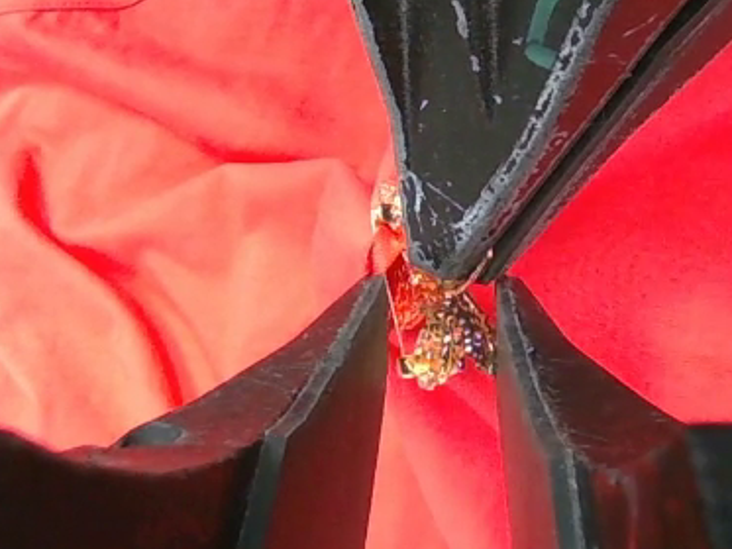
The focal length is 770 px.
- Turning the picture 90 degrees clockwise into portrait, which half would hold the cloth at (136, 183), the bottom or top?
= top
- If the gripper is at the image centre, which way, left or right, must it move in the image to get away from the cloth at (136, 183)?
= right
